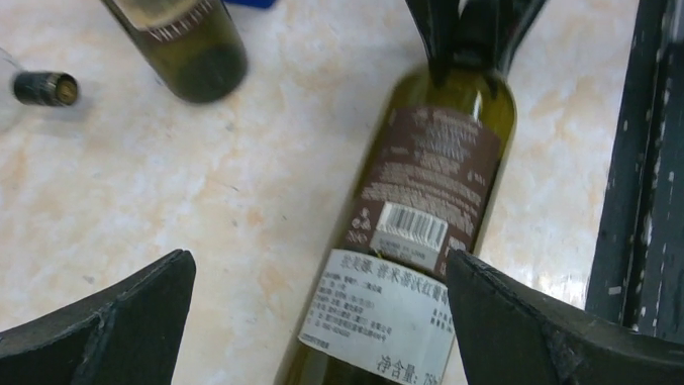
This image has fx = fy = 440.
Query: Towing the wine bottle at 357,382 and the black cap at 41,88 away from the lens together, is the black cap at 41,88 the trailing one?
Result: no
Query: If the black cap at 41,88 and the wine bottle at 357,382 swapped places, which way would the wine bottle at 357,382 have to move across the image, right or left?
Result: left
Query: If the photo were flipped upside down, which of the wine bottle at 357,382 or the black cap at 41,88 would end up nearer the bottom edge?
Result: the black cap
Query: If someone said the wine bottle at 357,382 is farther from the camera than the black cap at 41,88, would they be wrong or right?
Result: wrong
Query: If an object at the centre and the black cap at 41,88 were listed from right to left, would the black cap at 41,88 be listed after or before the centre object?
Result: after
